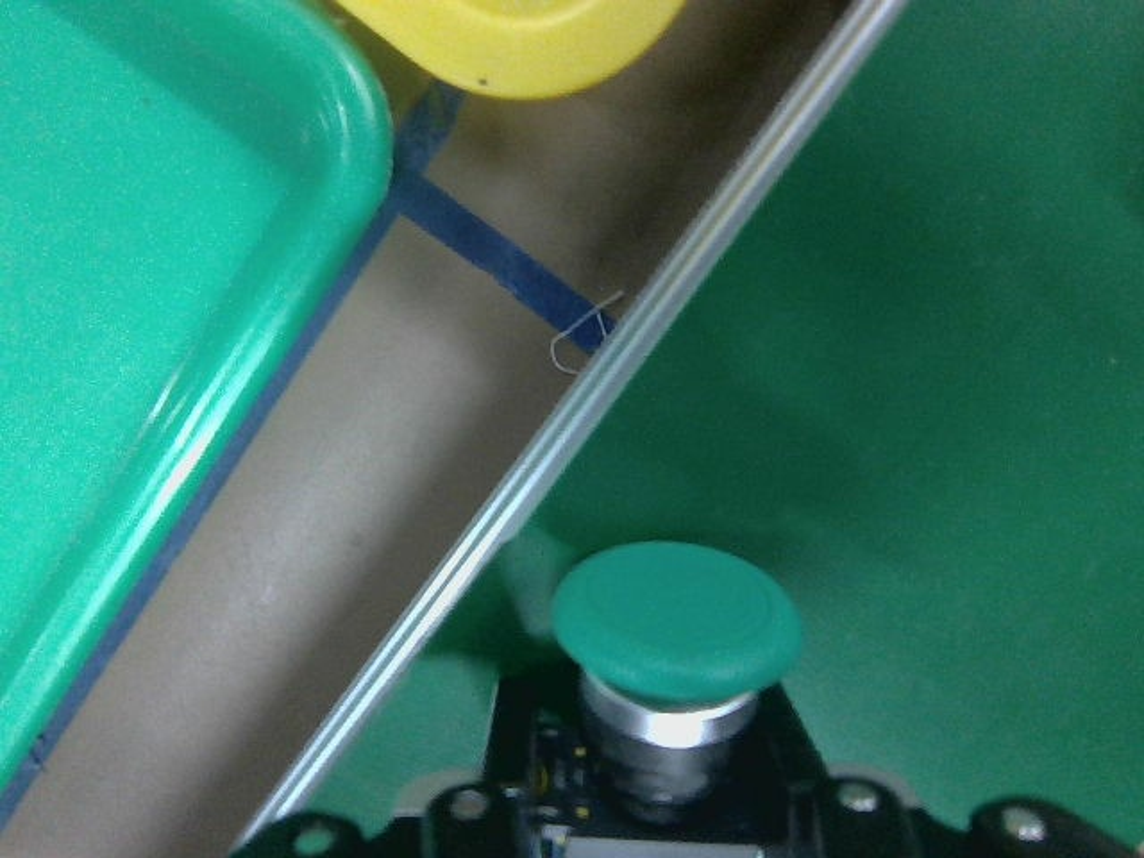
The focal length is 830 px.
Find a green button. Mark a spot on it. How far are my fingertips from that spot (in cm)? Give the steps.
Where the fingertips would meet: pixel (636, 728), depth ≈ 16.0 cm
Green button: pixel (669, 621), depth ≈ 13.3 cm
Forward = object depth - fingertip depth = 13.3 - 16.0 = -2.7 cm
Right of the fingertips ≈ 0.3 cm
Down from the fingertips ≈ -2.7 cm
Distance = √(forward² + right² + down²) = √((-2.7)² + 0.3² + (-2.7)²) = 3.8 cm
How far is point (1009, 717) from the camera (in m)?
0.167
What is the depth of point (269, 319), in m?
0.176
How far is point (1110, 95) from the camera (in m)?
0.137
